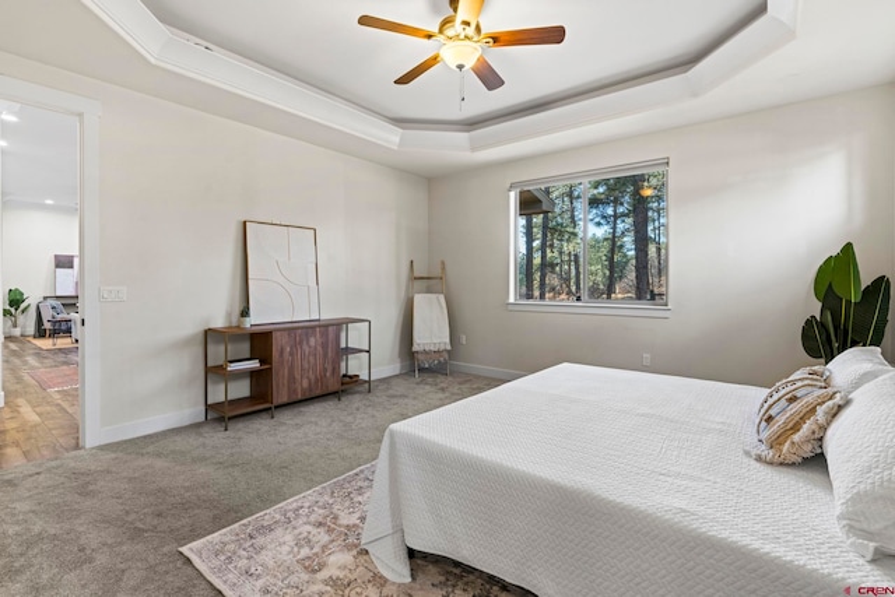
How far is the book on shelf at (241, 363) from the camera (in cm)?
366.2
